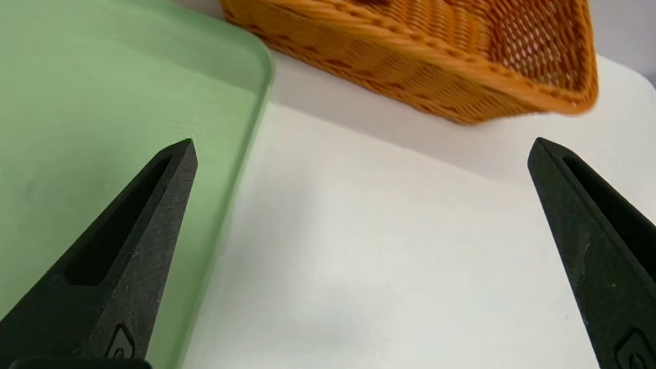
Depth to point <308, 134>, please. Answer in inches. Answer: 12.2
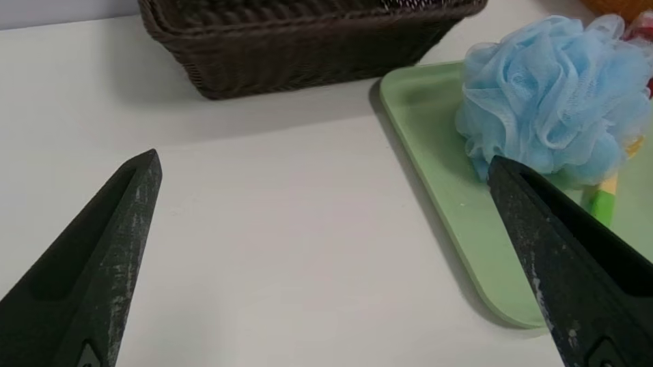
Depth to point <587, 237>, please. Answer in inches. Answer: 3.8
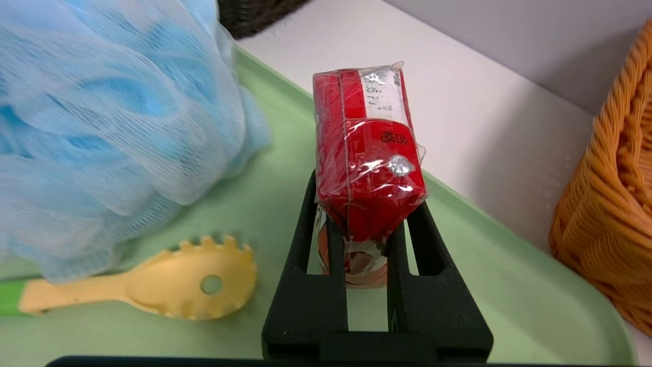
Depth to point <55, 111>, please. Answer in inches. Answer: 3.9
